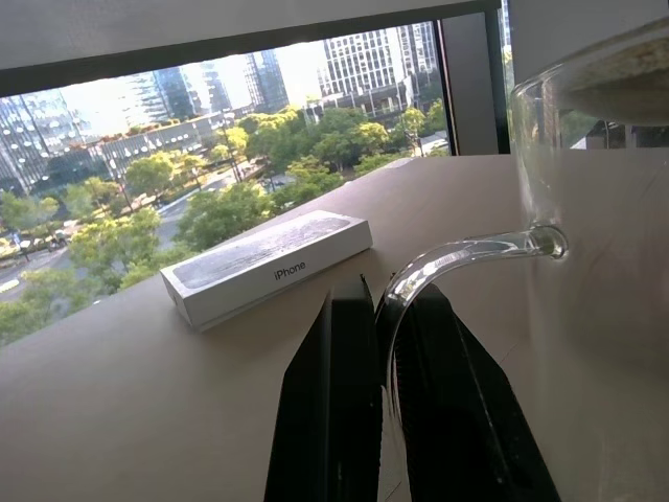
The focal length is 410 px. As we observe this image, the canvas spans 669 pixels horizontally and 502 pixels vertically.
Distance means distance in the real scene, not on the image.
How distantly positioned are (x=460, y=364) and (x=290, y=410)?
0.028m

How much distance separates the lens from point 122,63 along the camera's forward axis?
0.505 meters

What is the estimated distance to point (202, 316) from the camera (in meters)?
0.310

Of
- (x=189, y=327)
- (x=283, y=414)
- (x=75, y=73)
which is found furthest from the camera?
(x=75, y=73)

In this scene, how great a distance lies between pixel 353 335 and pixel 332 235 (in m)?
0.282

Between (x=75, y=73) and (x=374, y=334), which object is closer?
(x=374, y=334)

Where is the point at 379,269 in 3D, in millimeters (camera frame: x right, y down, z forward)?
(33, 15, 326)

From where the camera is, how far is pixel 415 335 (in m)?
0.073

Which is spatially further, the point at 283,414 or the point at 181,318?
the point at 181,318

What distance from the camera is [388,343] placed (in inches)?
3.09

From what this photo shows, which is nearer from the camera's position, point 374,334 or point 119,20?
point 374,334

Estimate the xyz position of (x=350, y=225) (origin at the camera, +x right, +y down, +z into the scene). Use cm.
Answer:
(1.2, -2.1, 36.3)

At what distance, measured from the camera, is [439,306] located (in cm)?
7.8

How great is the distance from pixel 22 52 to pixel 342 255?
0.404 metres

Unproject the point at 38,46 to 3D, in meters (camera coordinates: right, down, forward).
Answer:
(-0.319, -0.217, 0.450)

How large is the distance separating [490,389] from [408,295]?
0.022 m

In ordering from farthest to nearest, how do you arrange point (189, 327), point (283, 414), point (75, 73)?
point (75, 73) → point (189, 327) → point (283, 414)

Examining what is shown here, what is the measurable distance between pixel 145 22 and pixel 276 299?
1.371 ft

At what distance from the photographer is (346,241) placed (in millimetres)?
359

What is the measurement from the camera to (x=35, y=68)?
0.452 m

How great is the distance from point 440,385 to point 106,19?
1.915ft

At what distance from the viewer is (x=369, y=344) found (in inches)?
2.75

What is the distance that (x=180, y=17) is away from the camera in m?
0.539
